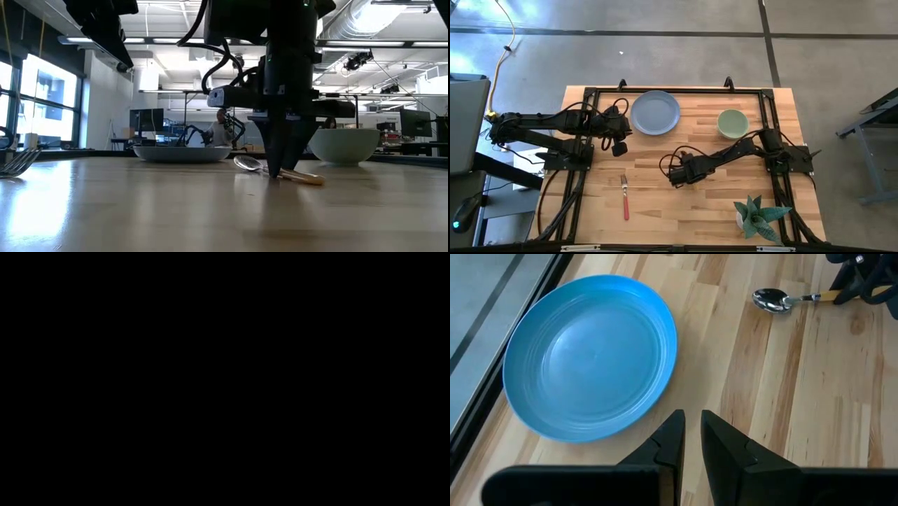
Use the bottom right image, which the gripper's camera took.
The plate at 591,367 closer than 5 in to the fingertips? no
